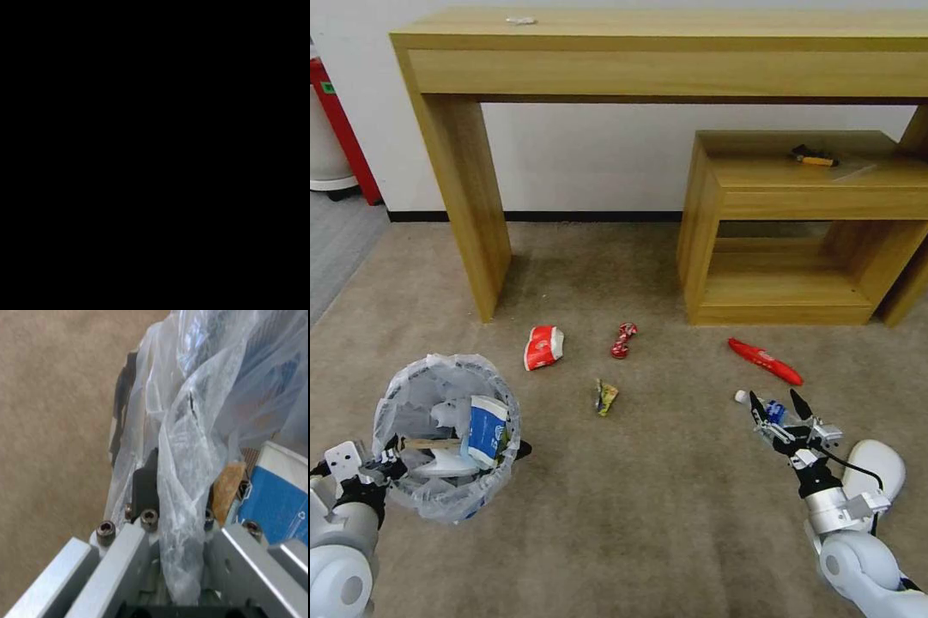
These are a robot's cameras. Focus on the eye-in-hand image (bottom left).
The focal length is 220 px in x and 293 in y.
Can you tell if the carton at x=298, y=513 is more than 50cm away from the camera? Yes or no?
no
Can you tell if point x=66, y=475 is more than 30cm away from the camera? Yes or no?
yes
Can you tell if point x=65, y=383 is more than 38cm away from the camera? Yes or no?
yes
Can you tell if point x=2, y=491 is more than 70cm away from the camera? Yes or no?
no
